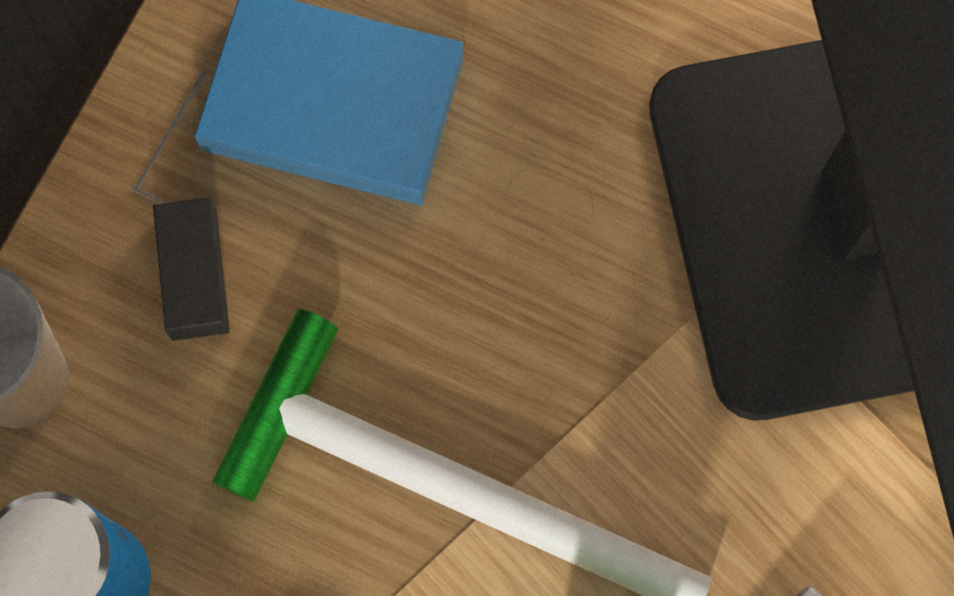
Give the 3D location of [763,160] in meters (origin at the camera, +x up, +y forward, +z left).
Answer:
(0.082, 1.052, -0.170)

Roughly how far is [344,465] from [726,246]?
257mm

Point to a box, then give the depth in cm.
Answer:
(331, 97), 104.6 cm

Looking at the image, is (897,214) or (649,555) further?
(649,555)

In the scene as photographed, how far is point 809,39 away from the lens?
1084 millimetres

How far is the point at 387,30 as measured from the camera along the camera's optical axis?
3.466 ft

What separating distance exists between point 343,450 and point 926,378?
12.73 inches

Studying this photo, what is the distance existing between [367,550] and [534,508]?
10.0 cm

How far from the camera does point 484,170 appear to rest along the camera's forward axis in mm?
1064

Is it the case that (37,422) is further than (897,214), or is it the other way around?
(37,422)

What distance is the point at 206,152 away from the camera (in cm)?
106.7

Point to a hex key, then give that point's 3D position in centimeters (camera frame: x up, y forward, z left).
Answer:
(163, 142), at (9.3, 106.6, 18.8)

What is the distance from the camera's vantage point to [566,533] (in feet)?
3.221

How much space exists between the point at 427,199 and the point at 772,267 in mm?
208

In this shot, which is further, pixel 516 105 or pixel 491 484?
pixel 516 105

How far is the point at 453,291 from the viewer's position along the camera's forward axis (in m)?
1.045

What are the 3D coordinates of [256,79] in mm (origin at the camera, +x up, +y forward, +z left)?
(129, 1049, 131)

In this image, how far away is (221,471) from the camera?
994 mm

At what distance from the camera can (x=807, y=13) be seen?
1088mm
